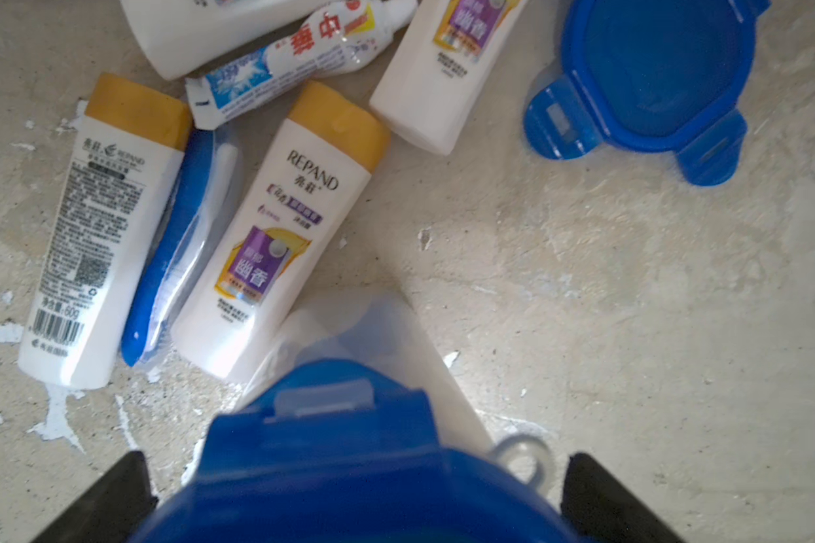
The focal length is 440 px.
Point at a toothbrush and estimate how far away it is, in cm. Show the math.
Location: (173, 245)
Edge pixels: (146, 360), (227, 131)
Span in pixels = sqrt((227 - 146)^2 + (360 - 131)^2) = 243 px
Actual span: about 9.9 cm
Depth = focal length * actual span / span in pixels = 440 * 9.9 / 243 = 17.9 cm
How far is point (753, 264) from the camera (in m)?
0.21
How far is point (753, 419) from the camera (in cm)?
21.8
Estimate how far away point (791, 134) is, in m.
0.21
